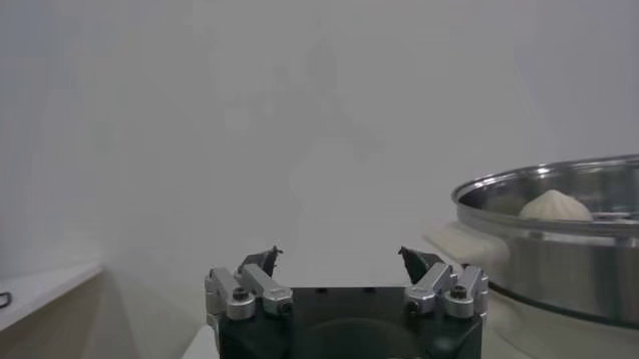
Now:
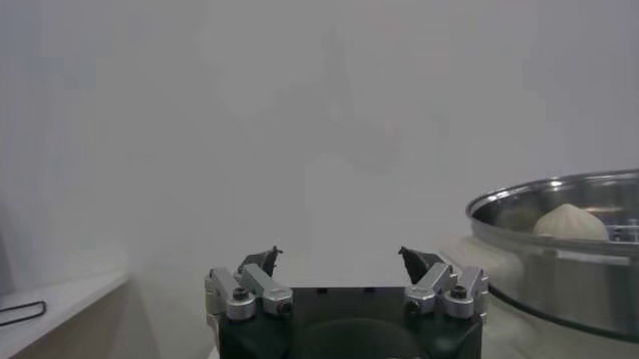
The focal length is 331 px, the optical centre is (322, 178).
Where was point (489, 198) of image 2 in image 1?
[475, 184]
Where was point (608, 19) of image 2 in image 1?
[596, 8]
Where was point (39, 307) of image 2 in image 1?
[4, 298]
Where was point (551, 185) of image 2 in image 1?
[538, 172]
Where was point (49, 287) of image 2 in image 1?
[18, 278]
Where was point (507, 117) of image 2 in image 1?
[494, 106]
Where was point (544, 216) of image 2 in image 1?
[530, 202]
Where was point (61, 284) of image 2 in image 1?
[32, 275]
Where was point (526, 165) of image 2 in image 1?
[512, 155]
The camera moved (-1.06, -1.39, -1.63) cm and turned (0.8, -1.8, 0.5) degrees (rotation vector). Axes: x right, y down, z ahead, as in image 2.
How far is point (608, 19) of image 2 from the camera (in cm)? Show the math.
Same point in image 1: (596, 8)
Lens distortion: small
Corrected for the turn = (596, 8) rotated by (-0.8, 1.8, -0.5) degrees = (610, 7)
Parallax in y = 7 - 19 = -12 px
Pixels from centre = 7 - 178 = -171 px
Depth = (focal length * move down - pixels from centre * move ahead) / parallax = (331 * (-1.39) - (-171) * (-1.63)) / (-12) = (-460.09 - 278.73) / (-12) = -738.82 / (-12) = 61.6 cm
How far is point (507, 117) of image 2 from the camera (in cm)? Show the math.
Same point in image 1: (494, 106)
Lens distortion: small
Corrected for the turn = (494, 106) rotated by (-0.8, 1.8, -0.5) degrees = (506, 108)
Parallax in y = 108 - 117 = -9 px, too small to triangulate
Estimated depth: about 64.0 cm
